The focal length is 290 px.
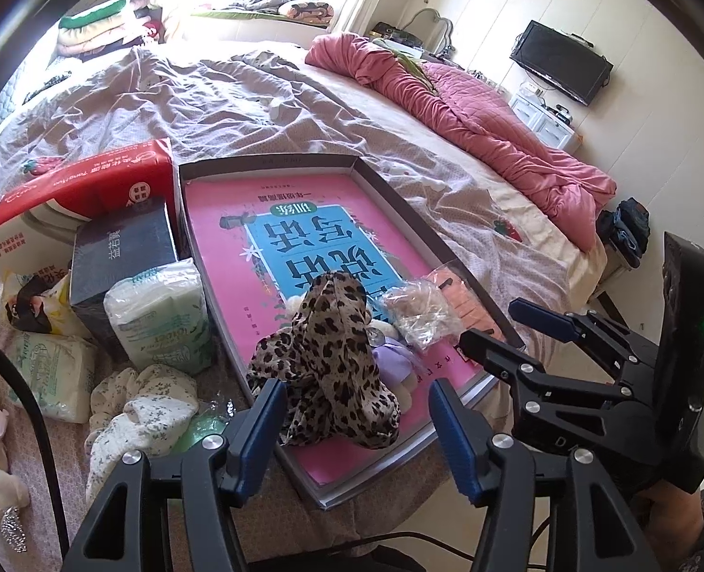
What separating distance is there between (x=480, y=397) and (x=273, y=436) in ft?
0.49

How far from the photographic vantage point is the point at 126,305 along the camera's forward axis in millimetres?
110

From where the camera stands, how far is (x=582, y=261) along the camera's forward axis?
57.6 centimetres

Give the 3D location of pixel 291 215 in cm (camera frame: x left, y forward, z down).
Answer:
(6.0, 27.8, -6.9)

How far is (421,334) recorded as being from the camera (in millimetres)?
193

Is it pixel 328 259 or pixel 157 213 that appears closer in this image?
pixel 157 213

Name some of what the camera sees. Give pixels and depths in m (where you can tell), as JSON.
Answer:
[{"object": "pink quilt", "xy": [483, 117], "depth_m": 0.710}, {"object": "dark box", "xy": [124, 256], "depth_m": 0.131}, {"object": "leopard-print cloth", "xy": [335, 356], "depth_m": 0.127}, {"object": "white floral cloth", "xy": [133, 413], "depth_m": 0.092}, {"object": "dark shallow tray", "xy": [267, 163], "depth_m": 0.296}, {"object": "red tissue pack", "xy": [77, 199]}]

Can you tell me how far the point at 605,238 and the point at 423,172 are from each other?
178.4cm

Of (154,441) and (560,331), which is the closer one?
(154,441)

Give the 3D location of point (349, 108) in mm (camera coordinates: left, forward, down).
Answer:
(8, 578, -404)

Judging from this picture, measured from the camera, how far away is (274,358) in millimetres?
156

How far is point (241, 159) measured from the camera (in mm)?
274

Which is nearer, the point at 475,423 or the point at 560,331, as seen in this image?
the point at 475,423

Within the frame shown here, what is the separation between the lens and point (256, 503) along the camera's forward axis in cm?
12.7

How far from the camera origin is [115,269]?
0.12 meters

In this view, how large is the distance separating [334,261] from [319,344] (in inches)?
5.37

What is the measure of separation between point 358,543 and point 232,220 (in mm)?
279

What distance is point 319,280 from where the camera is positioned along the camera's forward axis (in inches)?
6.06
